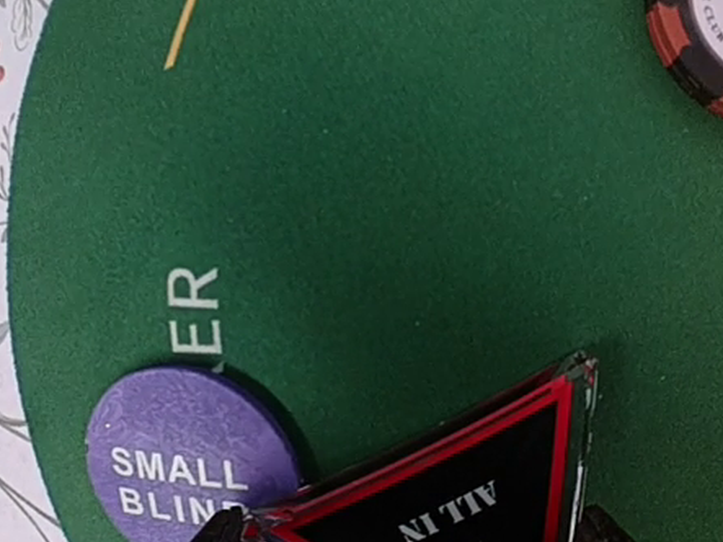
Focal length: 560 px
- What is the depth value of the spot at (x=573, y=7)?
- 86 mm
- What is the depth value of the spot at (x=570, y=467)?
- 87 mm
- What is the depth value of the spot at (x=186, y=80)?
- 97 mm
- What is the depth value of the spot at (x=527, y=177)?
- 90 mm
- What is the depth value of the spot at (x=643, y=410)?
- 91 mm
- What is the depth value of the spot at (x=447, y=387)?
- 95 mm
